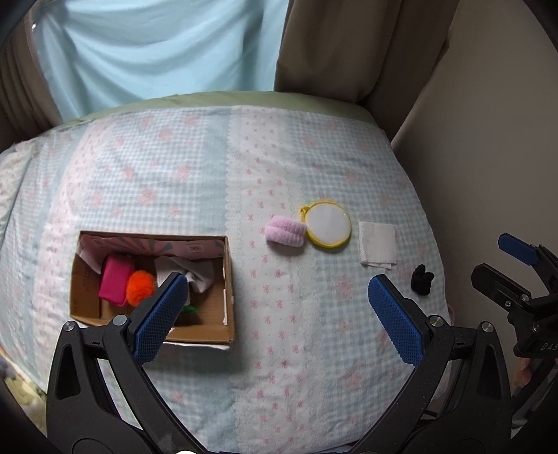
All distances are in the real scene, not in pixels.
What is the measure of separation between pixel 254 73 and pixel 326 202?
0.622 meters

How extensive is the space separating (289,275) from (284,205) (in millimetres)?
155

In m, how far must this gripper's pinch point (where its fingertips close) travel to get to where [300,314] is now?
0.279

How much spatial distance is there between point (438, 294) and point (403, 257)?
5.34 inches

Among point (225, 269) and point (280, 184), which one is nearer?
point (225, 269)

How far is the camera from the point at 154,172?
0.464 metres

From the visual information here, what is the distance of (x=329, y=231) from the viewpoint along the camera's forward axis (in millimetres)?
443

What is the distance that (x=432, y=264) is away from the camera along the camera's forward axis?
1.370 ft

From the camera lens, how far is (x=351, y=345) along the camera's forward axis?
33.2 centimetres

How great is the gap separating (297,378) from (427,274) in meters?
0.338

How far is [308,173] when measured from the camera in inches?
20.68

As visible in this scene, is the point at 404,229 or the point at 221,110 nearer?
the point at 404,229

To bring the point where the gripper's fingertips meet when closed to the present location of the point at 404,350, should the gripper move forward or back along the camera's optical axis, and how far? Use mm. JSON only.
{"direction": "back", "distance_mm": 65}

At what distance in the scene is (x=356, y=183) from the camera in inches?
20.70

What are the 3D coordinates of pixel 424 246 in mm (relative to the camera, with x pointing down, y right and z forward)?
(76, 360, 442)

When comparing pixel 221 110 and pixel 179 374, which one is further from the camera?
pixel 221 110

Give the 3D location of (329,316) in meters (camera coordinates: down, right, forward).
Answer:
(0.188, 0.094, 0.363)

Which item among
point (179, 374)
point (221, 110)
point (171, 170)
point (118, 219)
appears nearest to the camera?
point (179, 374)

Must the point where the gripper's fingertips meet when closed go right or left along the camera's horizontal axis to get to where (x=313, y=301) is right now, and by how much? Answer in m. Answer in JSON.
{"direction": "right", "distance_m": 0.063}

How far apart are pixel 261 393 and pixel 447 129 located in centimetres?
86.0

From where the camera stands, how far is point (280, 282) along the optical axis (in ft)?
1.295

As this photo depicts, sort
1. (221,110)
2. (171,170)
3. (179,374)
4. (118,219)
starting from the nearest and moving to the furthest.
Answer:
(179,374) < (118,219) < (171,170) < (221,110)

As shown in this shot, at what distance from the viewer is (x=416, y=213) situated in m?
0.489

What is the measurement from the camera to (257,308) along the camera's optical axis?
0.366 m

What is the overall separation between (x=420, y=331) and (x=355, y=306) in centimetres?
35.3

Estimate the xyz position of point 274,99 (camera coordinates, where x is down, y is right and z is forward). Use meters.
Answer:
(-0.392, -0.015, 0.648)

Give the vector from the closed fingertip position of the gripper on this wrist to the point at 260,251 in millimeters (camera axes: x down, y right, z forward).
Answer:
(37, -37, 293)
